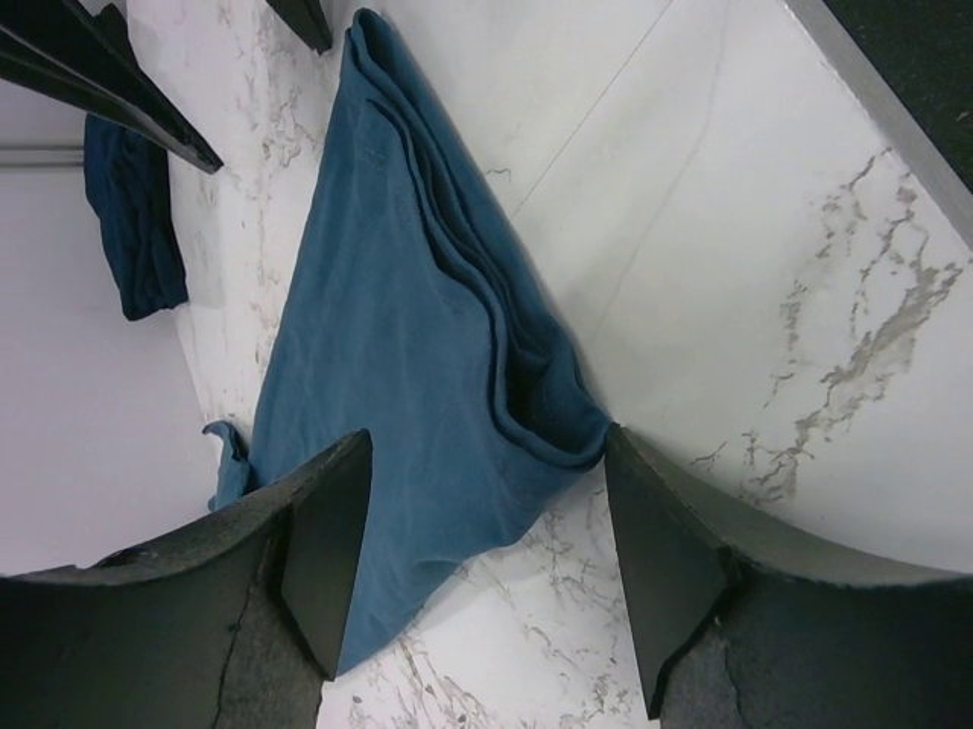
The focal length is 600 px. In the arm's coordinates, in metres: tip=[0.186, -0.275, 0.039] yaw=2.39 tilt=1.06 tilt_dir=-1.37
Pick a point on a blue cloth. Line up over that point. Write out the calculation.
Blue cloth: pixel (420, 337)
Going straight down, the gripper lands at: (499, 437)
Error right in the image ≈ -0.067 m
Error up in the image ≈ 0.007 m
Image right, in the arm's axes = (cos(yaw), sin(yaw)) = (cos(2.39), sin(2.39)) = (-0.731, 0.683)
Image up, in the arm's axes = (-sin(yaw), cos(yaw)) = (-0.683, -0.731)
Move = error right × image right + error up × image up = -0.067 × (-0.731, 0.683) + 0.007 × (-0.683, -0.731) = (0.044, -0.051) m
Goal = tip + move = (0.186, -0.275) + (0.044, -0.051) = (0.230, -0.326) m
Distance to move = √(0.044² + (-0.051)²) = 0.067 m
Lined up before moving (within 0.02 m)? 0.067 ≥ 0.02, so no
